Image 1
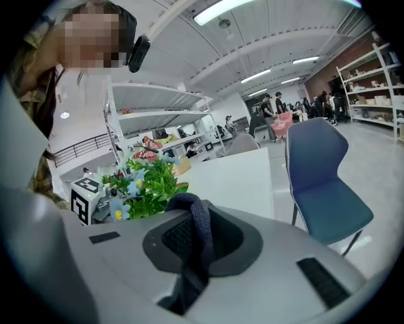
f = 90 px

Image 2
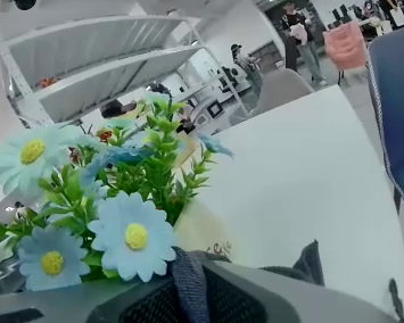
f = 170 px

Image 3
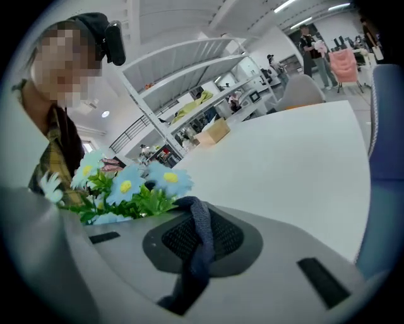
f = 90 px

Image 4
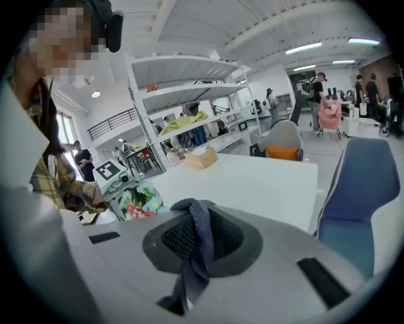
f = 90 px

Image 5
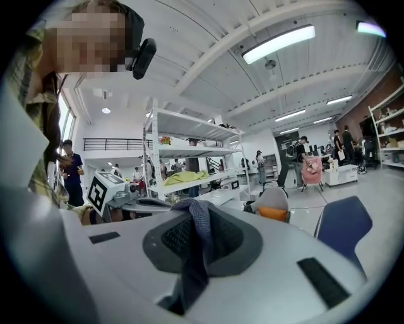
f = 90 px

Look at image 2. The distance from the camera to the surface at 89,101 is 1279 mm.
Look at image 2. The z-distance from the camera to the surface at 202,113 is 1886 mm.
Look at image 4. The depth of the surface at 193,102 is 1607 mm.
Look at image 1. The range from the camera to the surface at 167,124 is 1699 mm.
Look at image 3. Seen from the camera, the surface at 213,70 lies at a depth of 1174 mm.
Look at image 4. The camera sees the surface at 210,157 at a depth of 542 mm.
